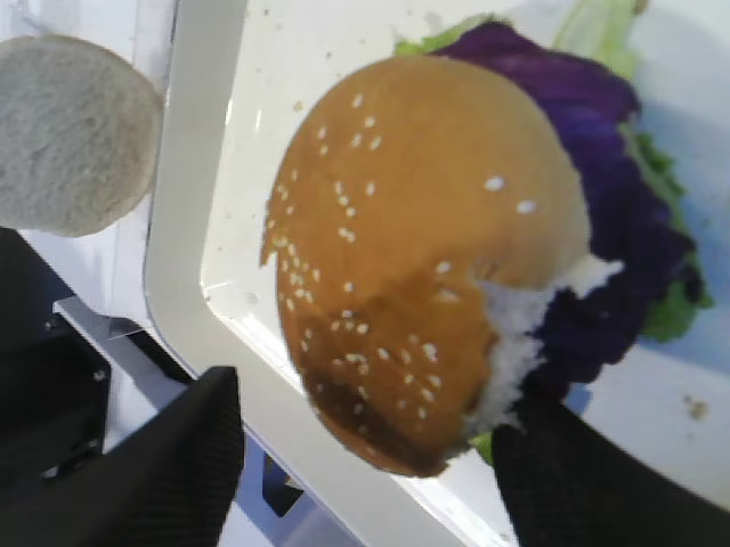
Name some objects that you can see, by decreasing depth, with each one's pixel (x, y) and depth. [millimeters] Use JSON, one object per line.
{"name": "white tray", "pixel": [104, 269], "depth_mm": 342}
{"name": "white round bread", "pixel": [80, 128], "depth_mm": 235}
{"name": "white tray", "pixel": [244, 79], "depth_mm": 226}
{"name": "green lettuce leaf", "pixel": [429, 45], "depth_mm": 142}
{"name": "green lettuce leaf", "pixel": [595, 30], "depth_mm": 140}

